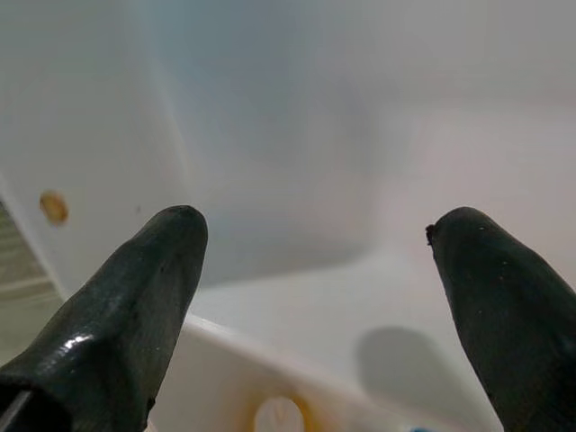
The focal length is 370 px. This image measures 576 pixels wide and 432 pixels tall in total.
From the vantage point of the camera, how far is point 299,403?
28.5 cm

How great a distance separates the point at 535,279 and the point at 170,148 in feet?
0.551

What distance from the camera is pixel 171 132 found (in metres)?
0.186

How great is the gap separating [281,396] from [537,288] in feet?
0.881

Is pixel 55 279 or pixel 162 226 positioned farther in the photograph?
pixel 55 279

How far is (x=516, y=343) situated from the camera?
0.065 metres

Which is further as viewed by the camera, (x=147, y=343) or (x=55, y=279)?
(x=55, y=279)

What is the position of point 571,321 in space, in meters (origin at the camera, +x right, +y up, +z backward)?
(0.046, -0.017, -0.059)

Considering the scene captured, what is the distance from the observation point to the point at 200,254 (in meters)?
0.093

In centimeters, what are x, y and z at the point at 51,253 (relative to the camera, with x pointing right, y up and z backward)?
(-10.3, -1.7, -16.2)

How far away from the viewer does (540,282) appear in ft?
0.216

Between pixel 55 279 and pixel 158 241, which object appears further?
pixel 55 279

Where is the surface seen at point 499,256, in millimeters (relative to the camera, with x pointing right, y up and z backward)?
(44, -8, -74)

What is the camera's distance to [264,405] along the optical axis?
0.980 ft

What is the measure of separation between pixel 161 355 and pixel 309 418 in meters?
0.259

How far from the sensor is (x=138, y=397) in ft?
0.208

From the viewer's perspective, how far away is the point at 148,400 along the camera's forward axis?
0.221 feet

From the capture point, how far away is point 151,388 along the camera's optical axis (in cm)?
6.8

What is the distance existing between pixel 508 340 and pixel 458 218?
32 millimetres

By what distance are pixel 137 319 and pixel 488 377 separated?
0.068m
